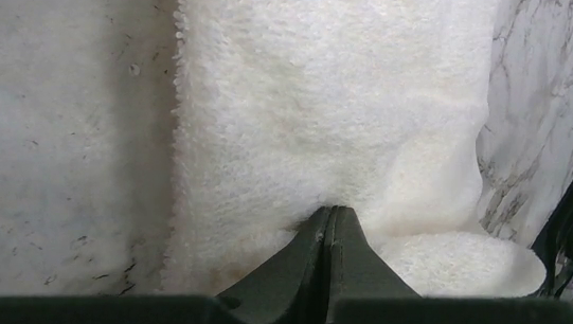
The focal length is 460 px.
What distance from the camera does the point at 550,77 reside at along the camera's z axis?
0.297 meters

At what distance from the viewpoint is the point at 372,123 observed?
139mm

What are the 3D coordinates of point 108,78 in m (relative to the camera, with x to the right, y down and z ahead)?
(-0.036, -0.017, 0.100)

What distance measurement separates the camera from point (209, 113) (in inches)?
4.12

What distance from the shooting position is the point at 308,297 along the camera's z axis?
7.7 centimetres

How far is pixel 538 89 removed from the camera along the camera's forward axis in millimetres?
285

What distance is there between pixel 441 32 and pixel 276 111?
0.251 feet

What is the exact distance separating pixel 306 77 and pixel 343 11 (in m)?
0.022

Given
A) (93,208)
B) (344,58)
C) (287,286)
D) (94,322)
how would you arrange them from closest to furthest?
(94,322), (287,286), (93,208), (344,58)

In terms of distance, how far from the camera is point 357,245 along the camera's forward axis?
0.344ft

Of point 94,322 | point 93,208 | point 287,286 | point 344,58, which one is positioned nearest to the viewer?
point 94,322

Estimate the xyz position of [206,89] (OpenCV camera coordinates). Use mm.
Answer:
(-17, -16, 103)

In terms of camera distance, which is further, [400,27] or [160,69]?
[400,27]

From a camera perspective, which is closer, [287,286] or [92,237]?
[287,286]

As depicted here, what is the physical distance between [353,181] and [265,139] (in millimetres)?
39

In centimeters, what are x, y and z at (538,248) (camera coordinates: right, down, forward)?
(21.3, 7.3, 36.3)

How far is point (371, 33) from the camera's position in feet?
0.430

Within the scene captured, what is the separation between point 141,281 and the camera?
0.115 m

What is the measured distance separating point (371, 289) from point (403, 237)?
0.094 metres

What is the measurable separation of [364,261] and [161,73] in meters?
0.061

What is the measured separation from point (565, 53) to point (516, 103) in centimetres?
9.4

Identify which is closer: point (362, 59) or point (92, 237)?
point (92, 237)

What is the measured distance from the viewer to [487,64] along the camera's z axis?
18.3 centimetres
